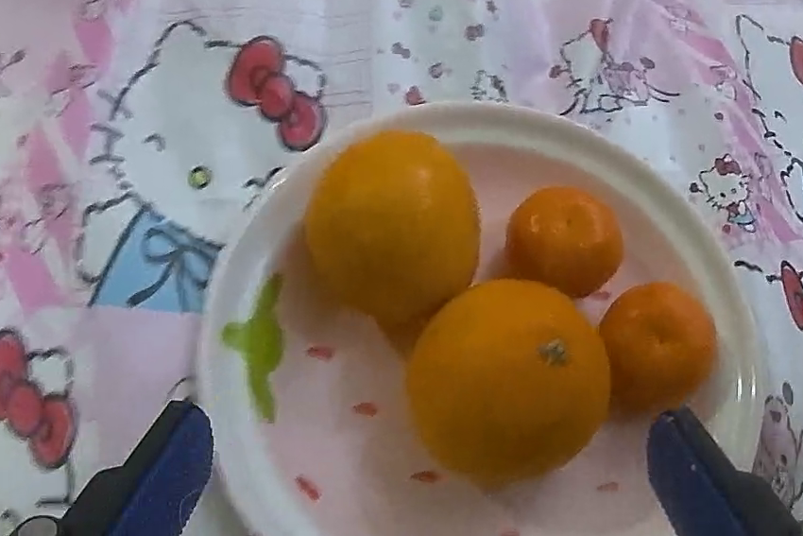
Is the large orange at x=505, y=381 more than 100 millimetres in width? nope
